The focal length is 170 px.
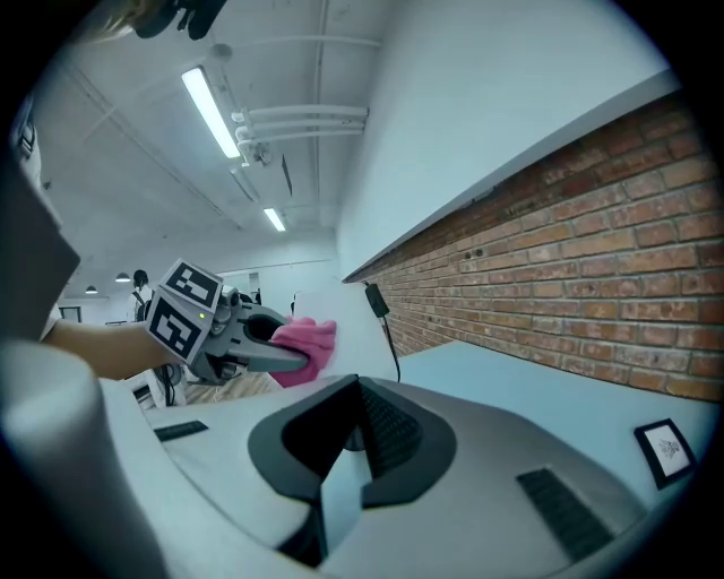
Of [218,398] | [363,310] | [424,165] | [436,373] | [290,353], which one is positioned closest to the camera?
[290,353]

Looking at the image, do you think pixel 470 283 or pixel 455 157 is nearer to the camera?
pixel 455 157

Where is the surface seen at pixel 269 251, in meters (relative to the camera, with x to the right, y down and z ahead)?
(-2.507, -1.038, 4.332)

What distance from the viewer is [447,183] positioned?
59.6 cm

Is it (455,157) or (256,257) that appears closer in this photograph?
(455,157)

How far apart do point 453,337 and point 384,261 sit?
109.7 centimetres

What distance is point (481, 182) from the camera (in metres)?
0.460

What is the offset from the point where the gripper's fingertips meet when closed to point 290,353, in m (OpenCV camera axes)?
(-0.077, 0.025, 0.083)

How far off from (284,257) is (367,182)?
3591 millimetres

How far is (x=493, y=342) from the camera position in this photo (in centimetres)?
60.6

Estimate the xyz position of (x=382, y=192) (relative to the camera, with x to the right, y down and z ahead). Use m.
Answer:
(0.178, -0.764, 1.237)

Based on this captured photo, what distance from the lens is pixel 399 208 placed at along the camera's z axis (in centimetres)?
102.6

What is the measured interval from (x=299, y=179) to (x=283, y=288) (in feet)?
9.406

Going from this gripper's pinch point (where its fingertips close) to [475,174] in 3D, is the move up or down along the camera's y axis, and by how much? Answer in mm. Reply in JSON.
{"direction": "up", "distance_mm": 448}

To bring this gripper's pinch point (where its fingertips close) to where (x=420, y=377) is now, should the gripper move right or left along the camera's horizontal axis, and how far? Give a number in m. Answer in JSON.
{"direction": "right", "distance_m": 0.225}

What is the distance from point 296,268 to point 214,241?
2669 millimetres

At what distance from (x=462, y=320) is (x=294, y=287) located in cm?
435.5

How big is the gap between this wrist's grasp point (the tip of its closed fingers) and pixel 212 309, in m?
0.146

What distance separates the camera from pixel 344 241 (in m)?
3.237

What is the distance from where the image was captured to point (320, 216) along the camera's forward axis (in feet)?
12.876

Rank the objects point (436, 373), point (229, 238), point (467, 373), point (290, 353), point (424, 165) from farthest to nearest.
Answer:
point (229, 238) → point (424, 165) → point (436, 373) → point (467, 373) → point (290, 353)

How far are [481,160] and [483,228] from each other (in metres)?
0.284

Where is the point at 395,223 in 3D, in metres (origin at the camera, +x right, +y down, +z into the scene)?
(0.242, -0.456, 1.123)

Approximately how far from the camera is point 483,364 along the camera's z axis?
53.1 cm

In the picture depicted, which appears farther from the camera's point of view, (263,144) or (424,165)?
(263,144)

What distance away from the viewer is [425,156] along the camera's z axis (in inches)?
26.60

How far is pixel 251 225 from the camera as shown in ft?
13.333
